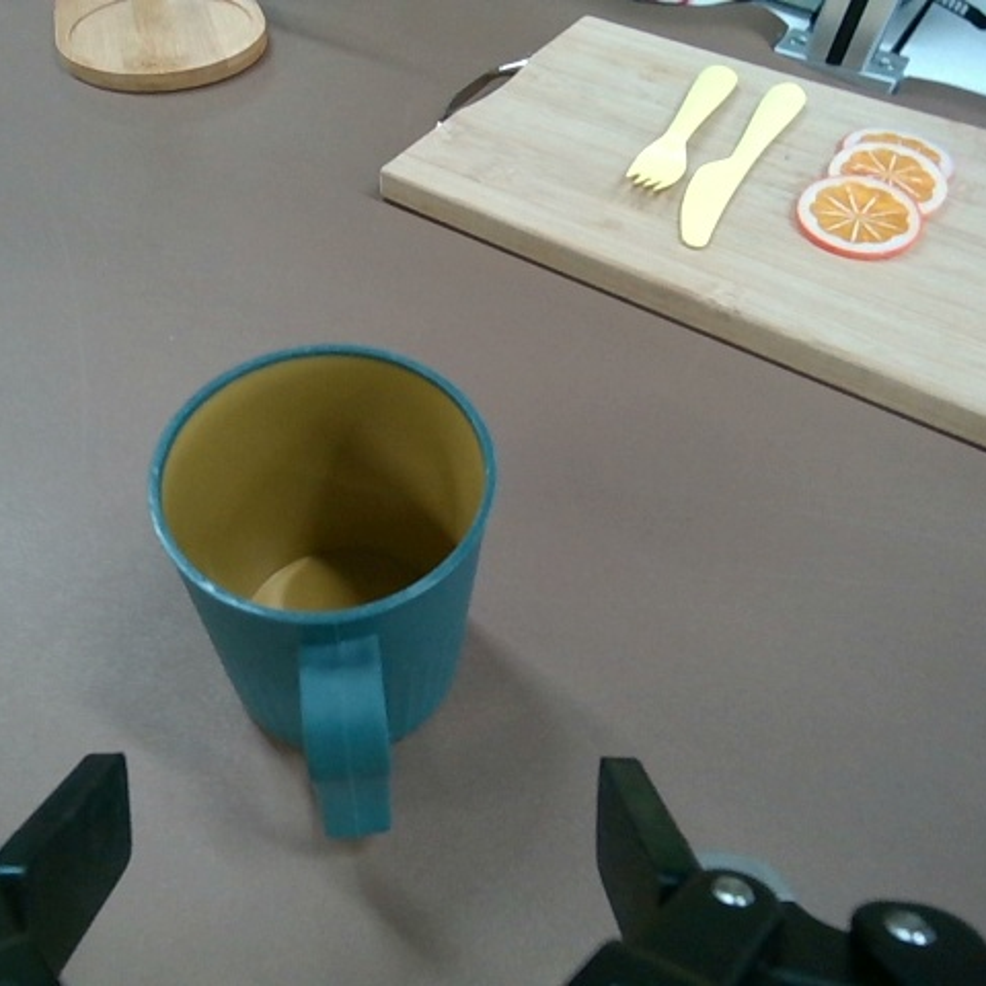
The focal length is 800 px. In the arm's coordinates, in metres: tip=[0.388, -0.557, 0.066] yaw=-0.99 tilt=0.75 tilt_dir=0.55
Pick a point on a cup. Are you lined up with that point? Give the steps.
Cup: at (327, 473)
Where the gripper would land if lowered straight down: (372, 884)
Gap right in the image: about -0.013 m
Gap up in the image: about 0.109 m
Image right, in the arm's axes = (cos(yaw), sin(yaw)) = (cos(-0.99), sin(-0.99)) = (0.549, -0.836)
Image up, in the arm's axes = (-sin(yaw), cos(yaw)) = (0.836, 0.549)
Move = gap right * image right + gap up * image up = -0.013 * (0.549, -0.836) + 0.109 * (0.836, 0.549) = (0.084, 0.071) m
Target = tip + move = (0.388, -0.557) + (0.084, 0.071) = (0.472, -0.486) m
Length of the move = sqrt(0.084^2 + 0.071^2) = 0.110 m
Lined up (within 0.02 m)? 0.110 >= 0.02, so no
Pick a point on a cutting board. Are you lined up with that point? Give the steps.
Cutting board: at (943, 333)
Where the gripper would land if lowered straight down: (372, 884)
Gap right in the image: about 0.247 m
Gap up in the image: about 0.215 m
Image right, in the arm's axes = (cos(yaw), sin(yaw)) = (cos(-0.99), sin(-0.99)) = (0.549, -0.836)
Image up, in the arm's axes = (-sin(yaw), cos(yaw)) = (0.836, 0.549)
Move = gap right * image right + gap up * image up = 0.247 * (0.549, -0.836) + 0.215 * (0.836, 0.549) = (0.315, -0.088) m
Target = tip + move = (0.388, -0.557) + (0.315, -0.088) = (0.703, -0.645) m
Length of the move = sqrt(0.315^2 + (-0.088)^2) = 0.327 m
Lined up (within 0.02 m)? 0.327 >= 0.02, so no
